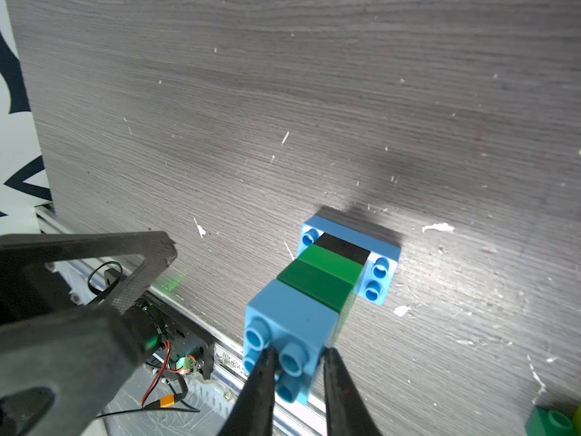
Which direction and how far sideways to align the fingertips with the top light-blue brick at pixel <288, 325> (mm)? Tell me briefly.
6 millimeters to the left.
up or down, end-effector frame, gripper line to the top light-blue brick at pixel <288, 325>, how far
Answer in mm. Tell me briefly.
15 millimeters up in the tool frame.
